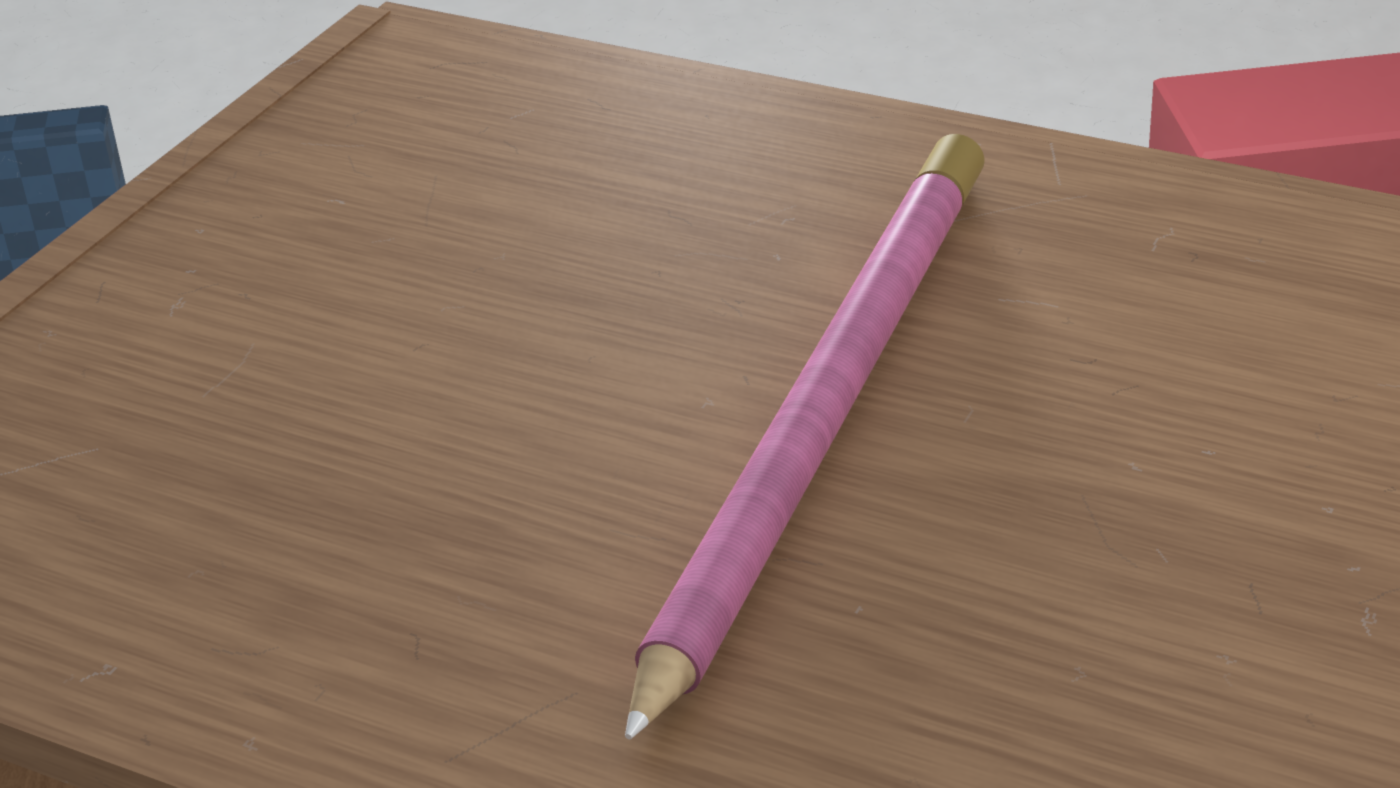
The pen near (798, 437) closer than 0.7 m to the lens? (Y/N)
Y

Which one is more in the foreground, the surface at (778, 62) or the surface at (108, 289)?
the surface at (108, 289)

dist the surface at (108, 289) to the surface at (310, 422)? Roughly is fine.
~0.05 m

